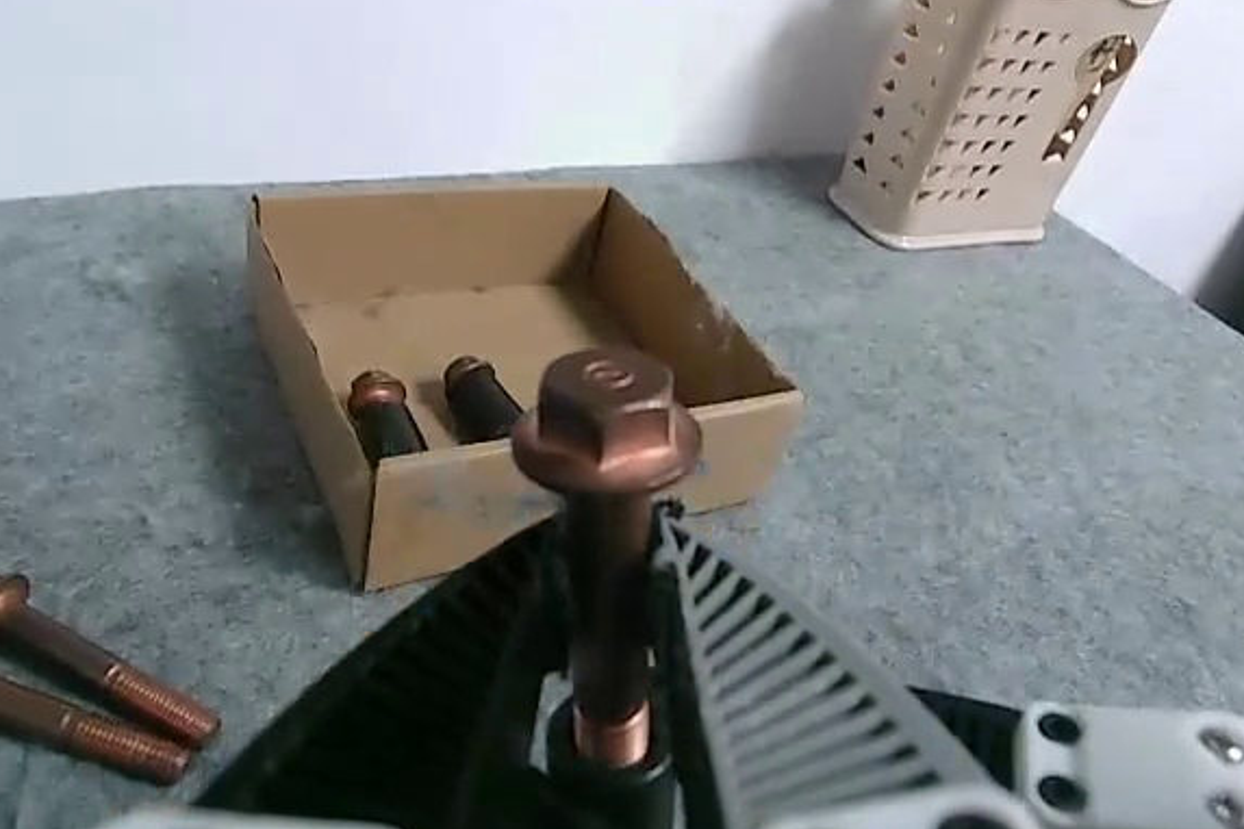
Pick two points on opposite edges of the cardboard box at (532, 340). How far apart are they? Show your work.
Actual size ≈ 16.3 cm
Edge pixels: (287, 400), (711, 298)
Size in the image = √((711 - 287)² + (400 - 298)²) = 436 px
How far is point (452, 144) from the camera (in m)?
0.53
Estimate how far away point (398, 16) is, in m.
0.47
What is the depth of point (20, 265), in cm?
38.8
